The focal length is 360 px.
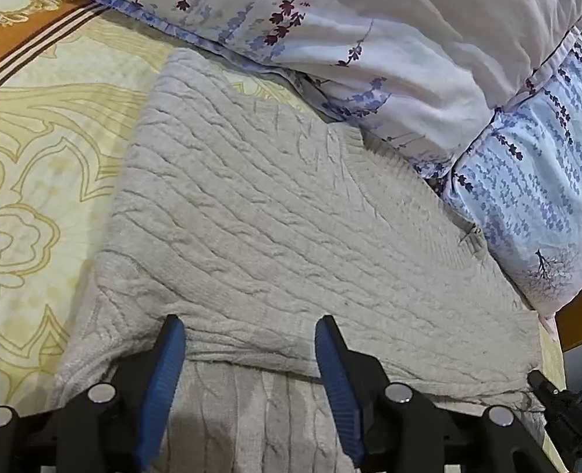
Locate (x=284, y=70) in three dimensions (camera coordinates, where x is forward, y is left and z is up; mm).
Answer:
(248, 2, 124)

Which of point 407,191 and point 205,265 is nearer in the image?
point 205,265

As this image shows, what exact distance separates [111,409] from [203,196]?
0.325 feet

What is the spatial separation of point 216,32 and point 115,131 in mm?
111

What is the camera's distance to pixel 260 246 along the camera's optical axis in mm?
161

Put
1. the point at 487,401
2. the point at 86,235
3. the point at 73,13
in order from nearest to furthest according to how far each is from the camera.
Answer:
the point at 86,235 → the point at 73,13 → the point at 487,401

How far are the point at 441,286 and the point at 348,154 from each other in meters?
0.126

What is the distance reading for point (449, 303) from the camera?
10.17 inches

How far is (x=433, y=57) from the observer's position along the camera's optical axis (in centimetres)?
24.1

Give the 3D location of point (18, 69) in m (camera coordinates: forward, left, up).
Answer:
(0.127, 0.135, 0.086)

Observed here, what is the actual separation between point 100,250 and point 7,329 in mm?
43

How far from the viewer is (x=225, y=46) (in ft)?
0.735

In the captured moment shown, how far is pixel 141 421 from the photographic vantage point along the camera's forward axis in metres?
0.064

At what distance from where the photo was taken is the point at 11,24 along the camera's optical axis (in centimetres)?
13.1

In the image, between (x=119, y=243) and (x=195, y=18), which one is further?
(x=195, y=18)

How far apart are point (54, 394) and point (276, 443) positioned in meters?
0.083

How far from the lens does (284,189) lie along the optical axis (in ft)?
0.623

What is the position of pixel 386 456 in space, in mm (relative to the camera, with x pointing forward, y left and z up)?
(65, -22, -47)

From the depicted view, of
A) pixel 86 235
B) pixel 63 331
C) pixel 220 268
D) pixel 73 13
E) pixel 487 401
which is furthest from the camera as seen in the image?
pixel 487 401

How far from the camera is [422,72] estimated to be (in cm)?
24.2

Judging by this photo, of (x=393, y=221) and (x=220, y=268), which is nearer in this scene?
(x=220, y=268)

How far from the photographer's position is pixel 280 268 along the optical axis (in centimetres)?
16.3

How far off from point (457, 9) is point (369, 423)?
0.274 meters
